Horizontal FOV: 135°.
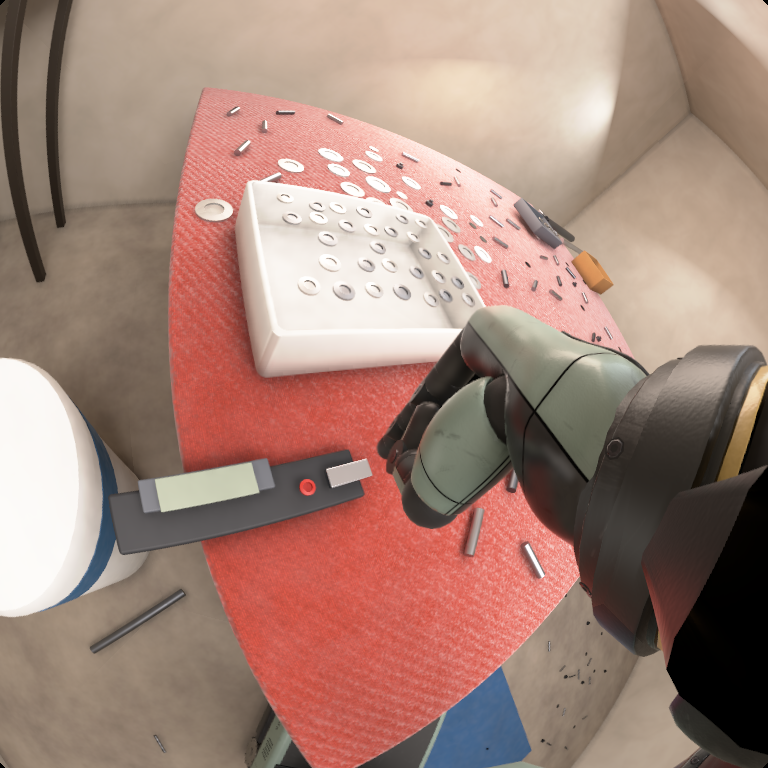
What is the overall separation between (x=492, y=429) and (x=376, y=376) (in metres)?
0.362

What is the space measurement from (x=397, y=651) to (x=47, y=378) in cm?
60.6

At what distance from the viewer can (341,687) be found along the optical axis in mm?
230

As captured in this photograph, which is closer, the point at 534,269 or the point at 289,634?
the point at 289,634

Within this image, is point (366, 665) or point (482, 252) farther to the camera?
point (482, 252)

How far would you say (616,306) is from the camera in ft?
7.928

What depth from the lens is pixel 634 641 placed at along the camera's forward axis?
29 mm

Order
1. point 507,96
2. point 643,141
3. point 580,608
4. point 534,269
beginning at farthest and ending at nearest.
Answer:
point 643,141 > point 580,608 > point 507,96 > point 534,269

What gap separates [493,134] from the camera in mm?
1537

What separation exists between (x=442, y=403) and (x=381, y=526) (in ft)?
0.818

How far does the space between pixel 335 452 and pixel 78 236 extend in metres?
1.676

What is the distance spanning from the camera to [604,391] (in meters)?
0.055

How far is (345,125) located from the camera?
35.52 inches

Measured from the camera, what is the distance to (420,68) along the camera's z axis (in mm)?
1046

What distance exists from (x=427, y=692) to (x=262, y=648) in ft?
0.681

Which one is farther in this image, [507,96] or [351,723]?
[507,96]

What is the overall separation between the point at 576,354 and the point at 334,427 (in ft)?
1.088

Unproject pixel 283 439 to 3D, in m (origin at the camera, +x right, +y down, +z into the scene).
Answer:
(-0.109, 0.060, 0.338)

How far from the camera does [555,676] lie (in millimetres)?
1100

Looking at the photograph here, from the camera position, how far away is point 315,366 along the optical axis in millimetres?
375

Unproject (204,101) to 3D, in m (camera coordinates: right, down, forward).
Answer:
(-0.529, -0.833, 0.593)

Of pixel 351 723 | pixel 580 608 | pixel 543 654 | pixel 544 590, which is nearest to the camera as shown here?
pixel 351 723

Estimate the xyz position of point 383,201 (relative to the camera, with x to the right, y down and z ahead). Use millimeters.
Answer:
(-1, -444, 706)
